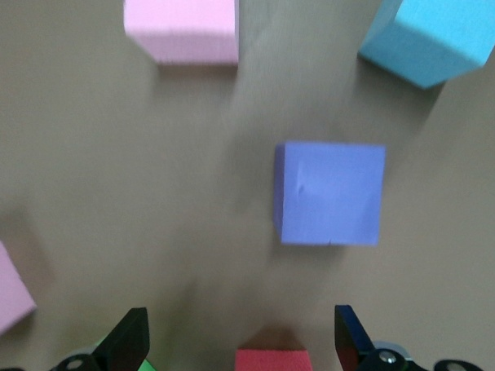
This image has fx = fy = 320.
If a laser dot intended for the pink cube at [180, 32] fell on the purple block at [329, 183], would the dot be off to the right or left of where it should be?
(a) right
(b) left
a
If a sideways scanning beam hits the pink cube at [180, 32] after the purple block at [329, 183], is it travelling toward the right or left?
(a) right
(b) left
b
